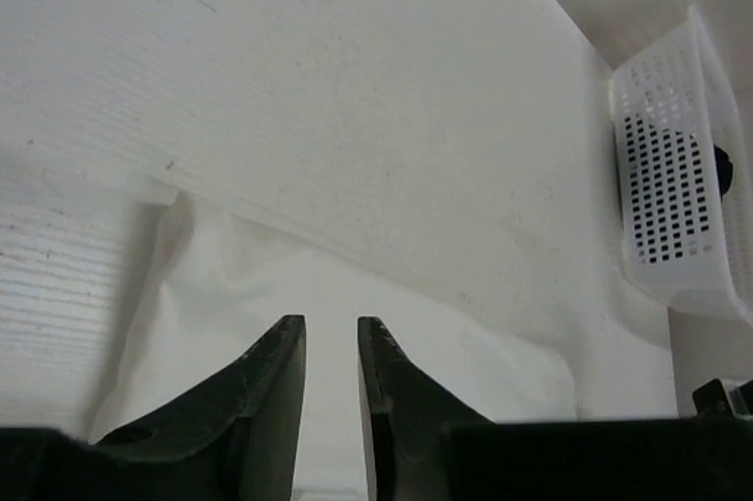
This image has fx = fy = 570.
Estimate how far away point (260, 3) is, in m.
0.30
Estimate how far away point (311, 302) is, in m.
0.29
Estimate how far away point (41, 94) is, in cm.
21.1
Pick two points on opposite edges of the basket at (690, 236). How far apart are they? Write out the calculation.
Physical size ≈ 32.1 cm
Opposite edges: (661, 40), (700, 314)
Size in the image = √((700 − 661)² + (314 − 40)²) = 277 px
